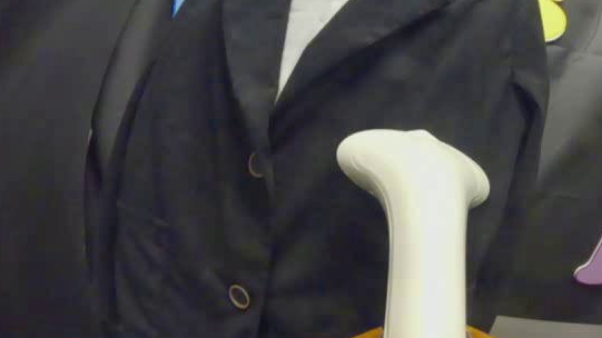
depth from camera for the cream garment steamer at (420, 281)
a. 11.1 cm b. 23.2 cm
a. 11.1 cm
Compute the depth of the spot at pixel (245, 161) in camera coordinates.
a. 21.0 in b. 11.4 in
b. 11.4 in
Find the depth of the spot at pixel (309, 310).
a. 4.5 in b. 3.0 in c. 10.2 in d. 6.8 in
c. 10.2 in
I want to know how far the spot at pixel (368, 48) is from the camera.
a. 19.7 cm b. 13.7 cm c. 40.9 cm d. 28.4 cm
d. 28.4 cm
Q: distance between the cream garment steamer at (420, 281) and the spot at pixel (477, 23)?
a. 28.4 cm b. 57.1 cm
a. 28.4 cm
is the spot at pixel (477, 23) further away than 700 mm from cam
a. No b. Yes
a. No
